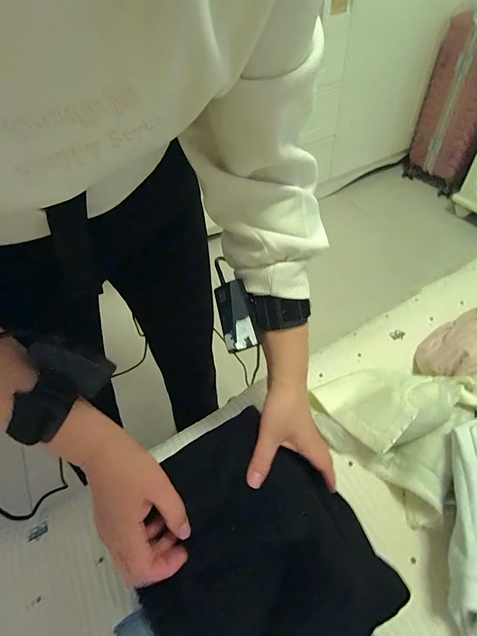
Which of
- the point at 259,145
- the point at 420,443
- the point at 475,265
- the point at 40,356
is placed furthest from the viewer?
the point at 475,265

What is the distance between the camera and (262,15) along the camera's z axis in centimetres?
19.4

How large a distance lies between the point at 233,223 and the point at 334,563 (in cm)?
35.5

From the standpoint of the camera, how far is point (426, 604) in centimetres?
37.9

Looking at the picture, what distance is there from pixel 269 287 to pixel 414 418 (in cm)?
23.8

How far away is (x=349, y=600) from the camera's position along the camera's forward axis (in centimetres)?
34.2

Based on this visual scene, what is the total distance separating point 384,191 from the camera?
5.808ft

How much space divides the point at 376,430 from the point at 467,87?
58.41 inches

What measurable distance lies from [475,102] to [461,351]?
1291mm

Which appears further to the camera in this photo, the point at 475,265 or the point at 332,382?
the point at 475,265

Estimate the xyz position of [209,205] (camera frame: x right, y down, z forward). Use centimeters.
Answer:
(-2.8, -10.9, 34.3)

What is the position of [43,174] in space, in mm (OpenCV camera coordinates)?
(-122, -90, 219)

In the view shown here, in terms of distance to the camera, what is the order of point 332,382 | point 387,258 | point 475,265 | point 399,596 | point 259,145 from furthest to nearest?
point 387,258 > point 475,265 > point 332,382 > point 399,596 > point 259,145

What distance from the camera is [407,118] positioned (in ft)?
5.035

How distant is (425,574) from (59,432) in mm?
422

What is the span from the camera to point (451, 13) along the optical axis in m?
1.275

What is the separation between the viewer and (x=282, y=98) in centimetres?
25.4

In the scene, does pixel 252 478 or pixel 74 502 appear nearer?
pixel 252 478

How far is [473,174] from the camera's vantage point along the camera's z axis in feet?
4.356

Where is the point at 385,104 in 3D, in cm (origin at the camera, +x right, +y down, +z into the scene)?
(64.8, -94.3, 155.8)

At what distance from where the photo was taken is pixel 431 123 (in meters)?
1.459

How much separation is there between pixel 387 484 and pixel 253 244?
353mm

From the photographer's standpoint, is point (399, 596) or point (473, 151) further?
point (473, 151)
